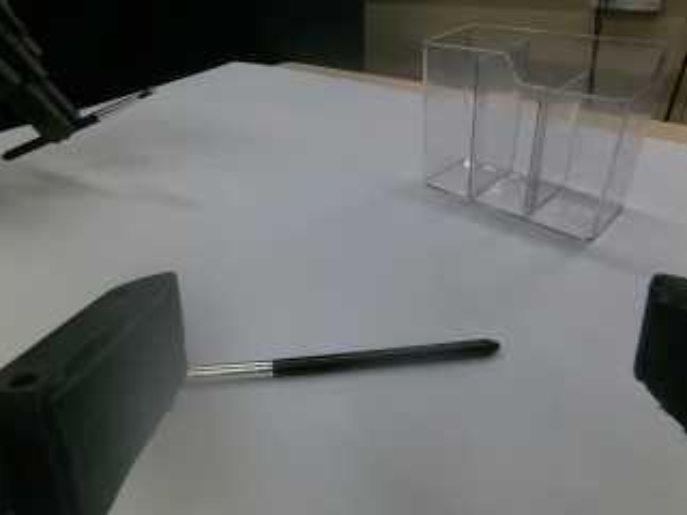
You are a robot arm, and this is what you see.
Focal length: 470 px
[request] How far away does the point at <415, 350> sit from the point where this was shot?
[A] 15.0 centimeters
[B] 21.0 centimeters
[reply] [B]
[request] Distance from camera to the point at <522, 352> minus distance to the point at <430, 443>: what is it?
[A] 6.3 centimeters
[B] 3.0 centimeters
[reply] [B]
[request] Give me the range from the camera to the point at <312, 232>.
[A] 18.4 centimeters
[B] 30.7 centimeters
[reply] [B]
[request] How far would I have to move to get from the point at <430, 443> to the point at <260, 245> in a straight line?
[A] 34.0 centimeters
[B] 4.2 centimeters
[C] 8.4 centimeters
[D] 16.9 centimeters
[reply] [D]
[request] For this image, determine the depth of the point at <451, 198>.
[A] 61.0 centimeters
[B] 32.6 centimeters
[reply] [B]
